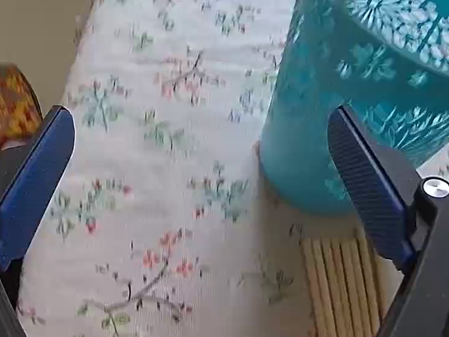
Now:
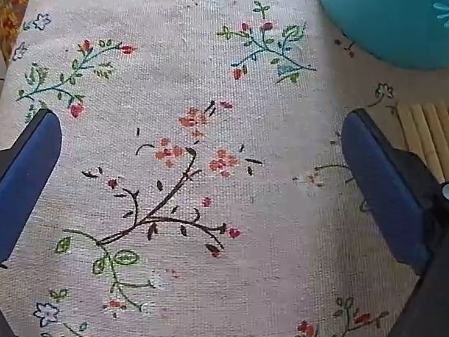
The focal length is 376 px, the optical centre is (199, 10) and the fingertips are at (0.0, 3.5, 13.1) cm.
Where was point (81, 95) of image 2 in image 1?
[94, 217]
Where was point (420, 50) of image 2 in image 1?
[324, 203]
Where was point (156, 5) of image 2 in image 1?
[146, 159]
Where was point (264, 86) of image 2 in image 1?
[214, 222]
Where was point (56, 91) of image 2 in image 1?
[77, 213]
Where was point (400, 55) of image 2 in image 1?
[310, 205]
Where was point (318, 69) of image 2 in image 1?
[252, 214]
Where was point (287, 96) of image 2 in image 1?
[229, 230]
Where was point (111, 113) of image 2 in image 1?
[114, 231]
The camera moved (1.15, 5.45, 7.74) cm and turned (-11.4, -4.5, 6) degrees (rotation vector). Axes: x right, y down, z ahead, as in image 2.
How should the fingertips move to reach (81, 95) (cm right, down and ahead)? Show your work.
Same point in image 1: (94, 217)
Lens distortion: too large to triangulate
Depth by eye ~ 14.1 cm
Right of the camera ~ -4.7 cm
Down from the camera ~ 3.4 cm
From the fingertips = (right, down, depth) - fingertips = (-4.7, 3.4, 14.1) - (0.0, 3.5, 13.1) = (-4.7, -0.1, 1.0) cm
Between the fingers? maybe
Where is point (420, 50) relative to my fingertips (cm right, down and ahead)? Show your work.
Same point in image 1: (324, 203)
Lens distortion: too large to triangulate
Depth by eye ~ 13.6 cm
Right of the camera ~ 9.1 cm
Down from the camera ~ 1.7 cm
From the fingertips = (right, down, depth) - fingertips = (9.1, 1.7, 13.6) - (0.0, 3.5, 13.1) = (9.1, -1.8, 0.5) cm
Between the fingers? no
